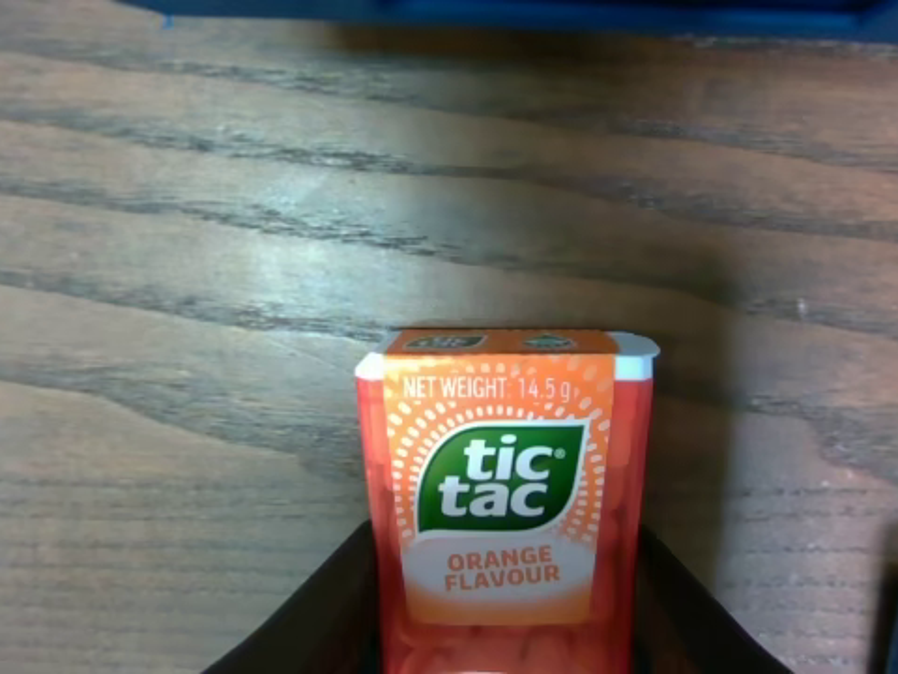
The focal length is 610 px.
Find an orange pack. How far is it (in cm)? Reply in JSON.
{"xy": [504, 410], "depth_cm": 7.6}
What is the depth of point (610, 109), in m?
0.09
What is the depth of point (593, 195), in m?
0.09
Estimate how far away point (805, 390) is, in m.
0.09
